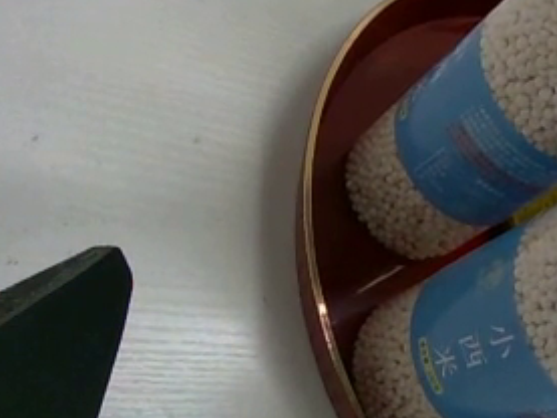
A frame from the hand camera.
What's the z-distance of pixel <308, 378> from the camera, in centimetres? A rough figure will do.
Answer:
27
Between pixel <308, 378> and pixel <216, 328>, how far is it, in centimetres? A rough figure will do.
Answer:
4
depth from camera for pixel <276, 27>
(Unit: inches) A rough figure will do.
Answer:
13
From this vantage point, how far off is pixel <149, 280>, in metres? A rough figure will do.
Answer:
0.26
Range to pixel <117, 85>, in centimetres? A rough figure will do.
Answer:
28
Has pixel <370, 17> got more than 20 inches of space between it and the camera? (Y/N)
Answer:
N
